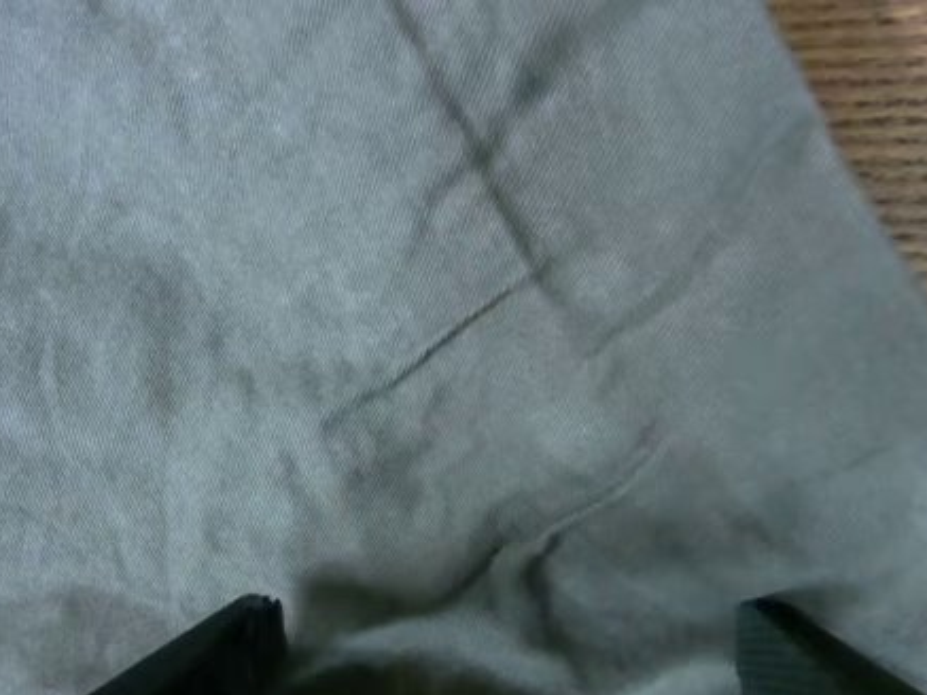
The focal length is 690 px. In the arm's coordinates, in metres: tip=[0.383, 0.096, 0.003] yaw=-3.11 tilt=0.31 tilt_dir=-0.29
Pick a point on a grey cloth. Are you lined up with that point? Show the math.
Grey cloth: at (389, 318)
Spot straight below the gripper: (530, 589)
Gap right in the image: about -0.024 m
Gap up in the image: about 0.039 m
Image right, in the arm's axes = (cos(yaw), sin(yaw)) = (cos(-3.11), sin(-3.11)) = (-1.000, -0.032)
Image up, in the arm's axes = (-sin(yaw), cos(yaw)) = (0.032, -1.000)
Move = gap right * image right + gap up * image up = -0.024 * (-1.000, -0.032) + 0.039 * (0.032, -1.000) = (0.025, -0.038) m
Goal = tip + move = (0.383, 0.096) + (0.025, -0.038) = (0.408, 0.058) m
Distance to move = sqrt(0.025^2 + (-0.038)^2) = 0.045 m
Lined up (within 0.02 m)? 0.045 >= 0.02, so no
